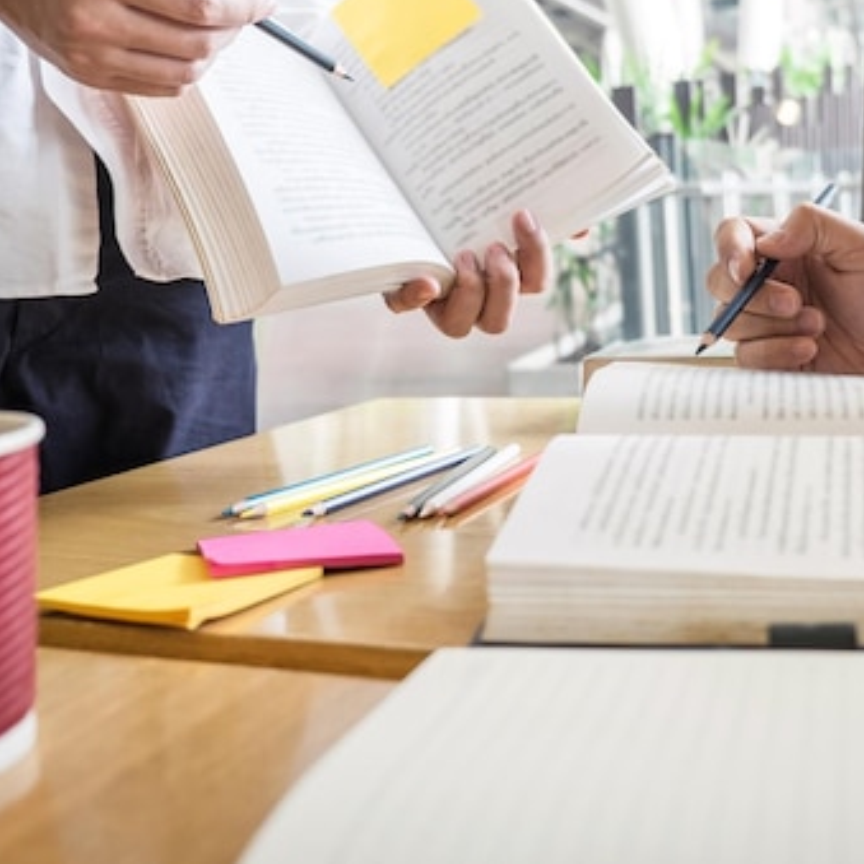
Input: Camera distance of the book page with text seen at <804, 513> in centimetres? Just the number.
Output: 73.8
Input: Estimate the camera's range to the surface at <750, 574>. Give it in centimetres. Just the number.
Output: 67.4
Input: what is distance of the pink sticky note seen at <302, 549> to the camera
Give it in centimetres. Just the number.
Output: 81.2
